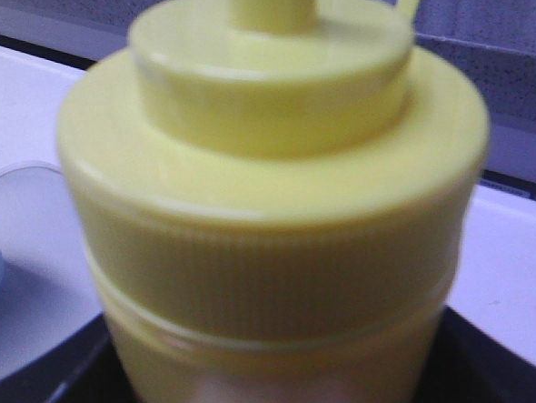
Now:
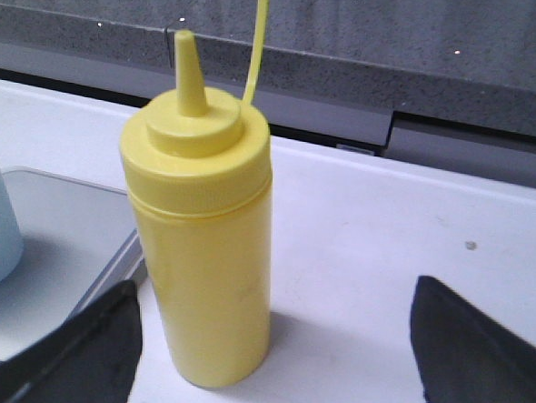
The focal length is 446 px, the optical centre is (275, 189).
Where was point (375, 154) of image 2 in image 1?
[531, 196]
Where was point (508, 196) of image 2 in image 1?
out of view
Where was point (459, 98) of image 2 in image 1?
out of view
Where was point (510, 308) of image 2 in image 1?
out of view
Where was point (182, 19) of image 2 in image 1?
hidden
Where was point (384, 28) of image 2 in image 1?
out of view
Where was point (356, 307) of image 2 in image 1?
out of view
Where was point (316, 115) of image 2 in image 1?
hidden
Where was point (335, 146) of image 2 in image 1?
hidden
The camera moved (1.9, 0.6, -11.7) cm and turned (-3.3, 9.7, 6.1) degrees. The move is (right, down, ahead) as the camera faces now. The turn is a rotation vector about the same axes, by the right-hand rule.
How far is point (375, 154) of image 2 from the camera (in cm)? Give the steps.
Same point in image 1: (531, 196)
Lens distortion: small
Without the rotation = (531, 196) rotated by (3.3, -9.7, -6.1) degrees = (437, 149)
Disparity in x = 437 − 375 = 62 px
Pixels from centre = 437 − 275 = 162 px
Depth = (focal length × move right − pixels from centre × move ahead) ÷ disparity = (446 × 1.9 − 162 × (-11.7)) ÷ 62 = (847.4 − (-1895.4)) ÷ 62 = 2742.8 ÷ 62 = 44.2 cm
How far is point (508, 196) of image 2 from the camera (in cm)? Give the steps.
Same point in image 1: out of view, so can't triangulate
Estimated depth ≈ 39.8 cm
